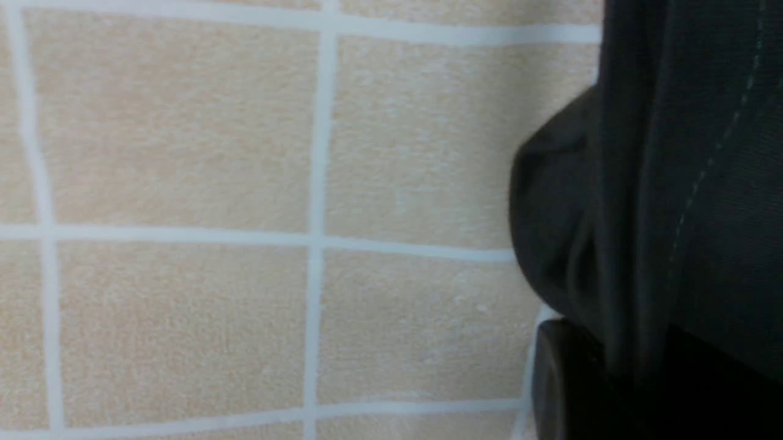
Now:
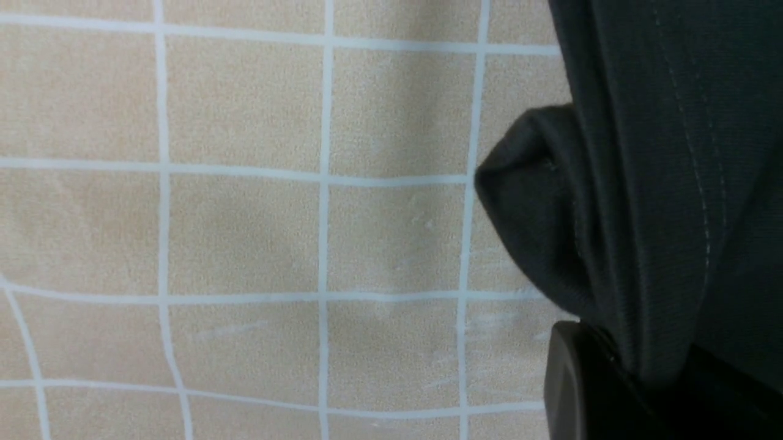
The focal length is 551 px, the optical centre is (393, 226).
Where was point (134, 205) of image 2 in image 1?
[2, 282]
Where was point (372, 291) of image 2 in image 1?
[391, 398]
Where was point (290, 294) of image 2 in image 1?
[265, 404]
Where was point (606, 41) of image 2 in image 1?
moved
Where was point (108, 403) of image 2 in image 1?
out of view
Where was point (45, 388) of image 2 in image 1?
out of view
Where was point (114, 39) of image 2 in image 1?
out of view
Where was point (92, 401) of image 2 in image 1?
out of view
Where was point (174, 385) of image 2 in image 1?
out of view
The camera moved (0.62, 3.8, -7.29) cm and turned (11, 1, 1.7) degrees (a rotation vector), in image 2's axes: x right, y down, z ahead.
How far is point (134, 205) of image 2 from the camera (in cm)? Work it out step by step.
Match in image 1: (2, 282)
Lens distortion: small
Without the rotation = (2, 282) rotated by (-11, -1, -1.7) degrees = (-26, 407)
Disparity in y = 407 − 205 = 202 px
Pixels from centre = 407 − 226 = 181 px
Depth = (focal length × move down − pixels from centre × move ahead) ÷ disparity = (551 × 3.8 − 181 × (-7.29)) ÷ 202 = (2093.8 − (-1319.49)) ÷ 202 = 3413.29 ÷ 202 = 16.9 cm
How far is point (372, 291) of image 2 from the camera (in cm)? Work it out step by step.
Match in image 1: (391, 398)
Lens distortion: small
Without the rotation = (391, 398) rotated by (-11, -1, -1.7) degrees = (388, 523)
Disparity in y = 523 − 291 = 232 px
Pixels from centre = 523 − 226 = 297 px
Depth = (focal length × move down − pixels from centre × move ahead) ÷ disparity = (551 × 3.8 − 297 × (-7.29)) ÷ 232 = (2093.8 − (-2165.13)) ÷ 232 = 4258.93 ÷ 232 = 18.4 cm
